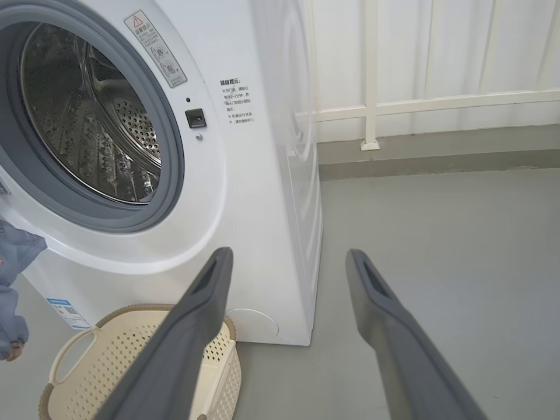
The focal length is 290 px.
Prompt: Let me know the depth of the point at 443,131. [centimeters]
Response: 111.4 centimeters

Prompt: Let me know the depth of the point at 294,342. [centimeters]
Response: 53.1 centimeters

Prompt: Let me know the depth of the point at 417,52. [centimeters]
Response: 92.5 centimeters

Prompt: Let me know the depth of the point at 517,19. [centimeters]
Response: 83.5 centimeters

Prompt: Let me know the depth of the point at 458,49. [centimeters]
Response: 90.5 centimeters

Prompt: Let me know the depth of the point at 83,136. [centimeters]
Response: 54.7 centimeters

